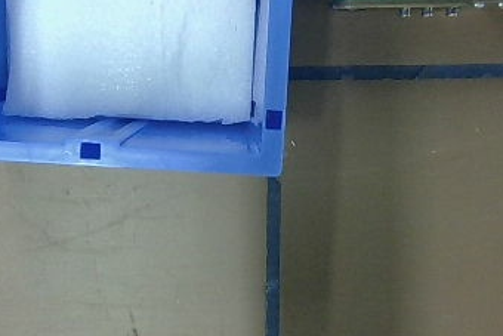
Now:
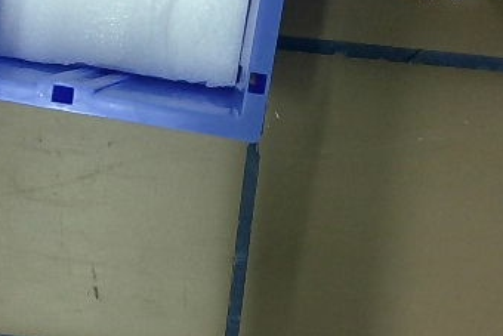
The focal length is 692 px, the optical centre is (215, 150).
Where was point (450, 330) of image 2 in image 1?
[485, 335]
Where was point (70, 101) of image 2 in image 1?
[97, 156]
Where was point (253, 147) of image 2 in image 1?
[274, 179]
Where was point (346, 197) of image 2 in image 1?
[369, 216]
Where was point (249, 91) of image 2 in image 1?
[266, 127]
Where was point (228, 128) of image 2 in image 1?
[250, 165]
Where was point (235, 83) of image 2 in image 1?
[250, 118]
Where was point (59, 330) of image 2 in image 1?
out of view
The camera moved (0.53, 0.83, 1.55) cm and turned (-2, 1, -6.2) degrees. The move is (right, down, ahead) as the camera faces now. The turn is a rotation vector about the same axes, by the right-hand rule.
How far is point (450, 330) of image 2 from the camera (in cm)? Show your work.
Match in image 1: (485, 335)
Lens distortion: small
Corrected for the turn = (485, 335) rotated by (2, -1, 6.2) degrees = (449, 335)
Disparity in y = 335 - 330 = 5 px, too small to triangulate
Depth: about 51.5 cm
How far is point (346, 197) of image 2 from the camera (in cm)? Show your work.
Match in image 1: (369, 216)
Lens distortion: small
Corrected for the turn = (369, 216) rotated by (2, -1, 6.2) degrees = (349, 207)
Disparity in y = 207 - 197 = 10 px
Pixels from centre = 207 - 150 = 57 px
Depth = (focal length * move down - pixels from centre * move ahead) / disparity = (692 * 0.83 - 57 * 1.55) / 10 = (574.36 - 88.35) / 10 = 486.01 / 10 = 48.6 cm
